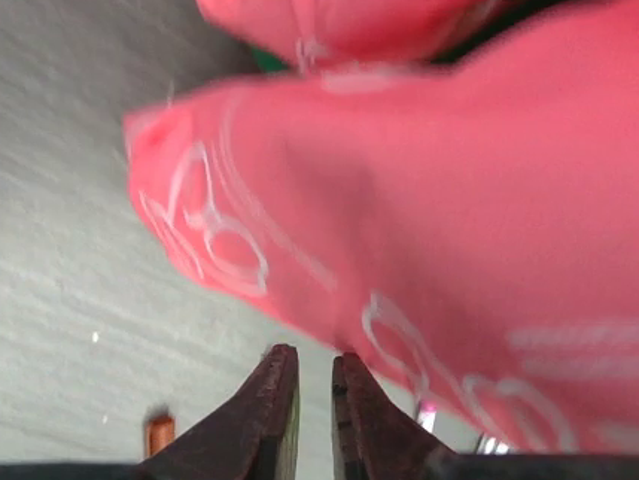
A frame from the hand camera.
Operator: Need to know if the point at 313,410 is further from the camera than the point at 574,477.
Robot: Yes
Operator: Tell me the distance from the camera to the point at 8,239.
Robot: 11.0 inches or so.
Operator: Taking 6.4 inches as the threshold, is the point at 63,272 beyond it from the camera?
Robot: Yes
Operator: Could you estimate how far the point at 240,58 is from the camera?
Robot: 11.9 inches from the camera.
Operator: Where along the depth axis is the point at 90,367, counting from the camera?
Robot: Its depth is about 12.2 inches.
